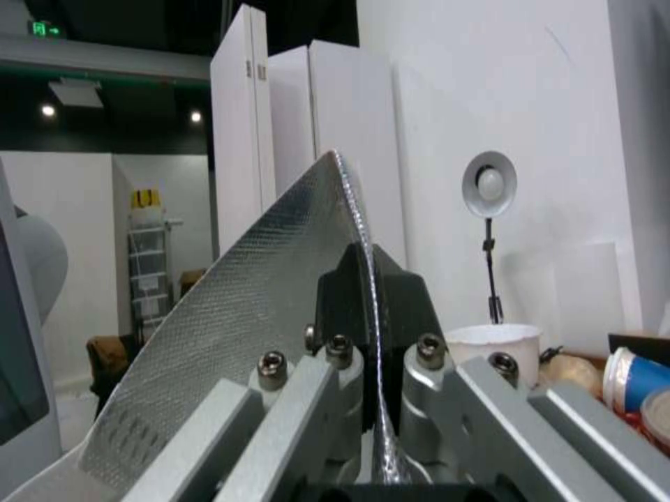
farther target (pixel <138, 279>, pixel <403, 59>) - pixel <138, 279>
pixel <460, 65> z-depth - 125 cm
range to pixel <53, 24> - 315 cm
